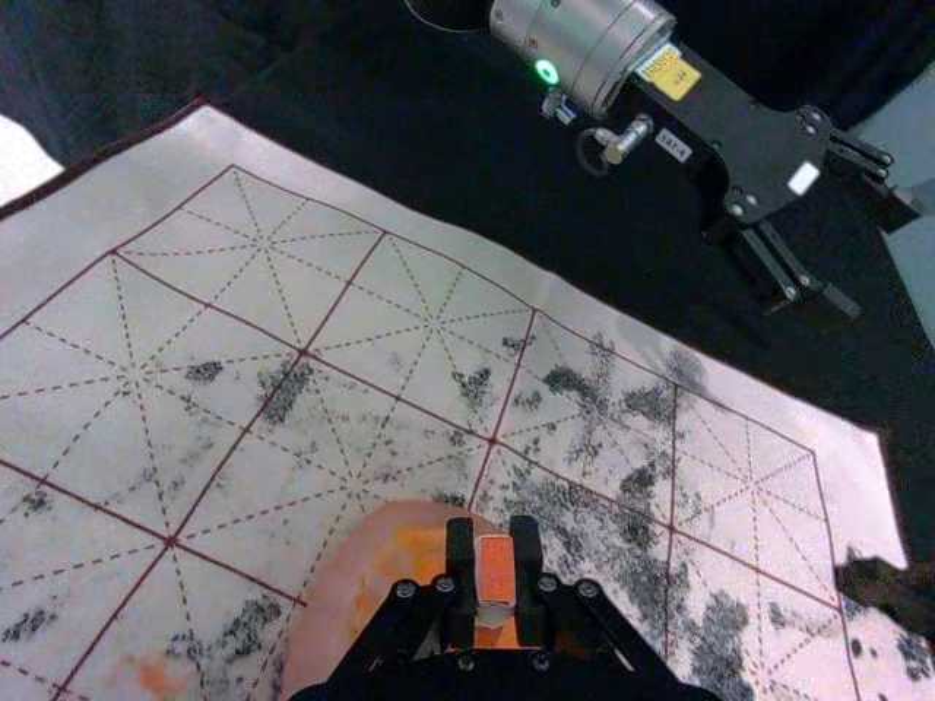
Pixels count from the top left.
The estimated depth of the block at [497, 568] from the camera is 15 cm.
